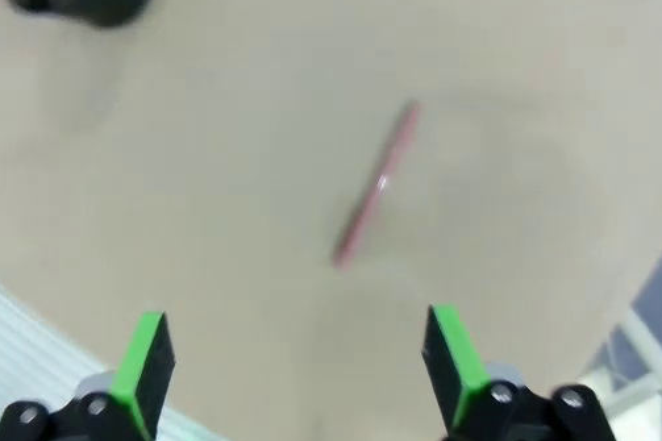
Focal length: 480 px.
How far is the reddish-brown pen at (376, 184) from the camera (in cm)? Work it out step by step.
Physical size ≈ 14.1 cm
Opposite edges: (338, 266), (416, 103)
Size in the image = √((416 − 338)² + (266 − 103)²) = 181 px
Distance from the camera = focal length × physical size / size in the image = 480 × 14.1 / 181 = 37.4 cm
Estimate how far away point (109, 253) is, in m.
0.41
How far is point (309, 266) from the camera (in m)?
0.38
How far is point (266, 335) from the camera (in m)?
0.40
